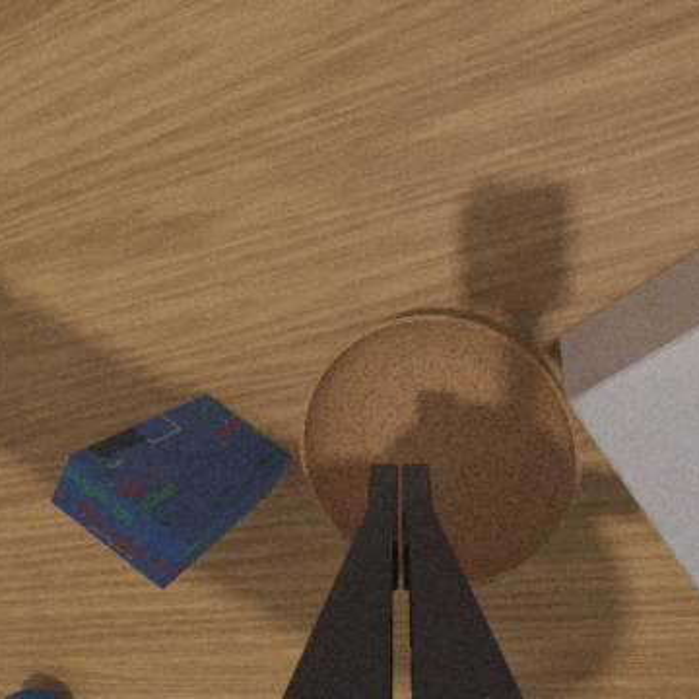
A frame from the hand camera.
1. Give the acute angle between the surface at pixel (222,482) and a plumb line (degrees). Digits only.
0
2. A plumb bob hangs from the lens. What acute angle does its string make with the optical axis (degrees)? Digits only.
23
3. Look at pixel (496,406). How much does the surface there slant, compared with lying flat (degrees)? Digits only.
0
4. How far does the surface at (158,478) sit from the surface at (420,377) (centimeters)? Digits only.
10.2
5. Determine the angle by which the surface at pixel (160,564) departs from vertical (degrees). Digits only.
89
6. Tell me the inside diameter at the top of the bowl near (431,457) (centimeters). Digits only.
9.9
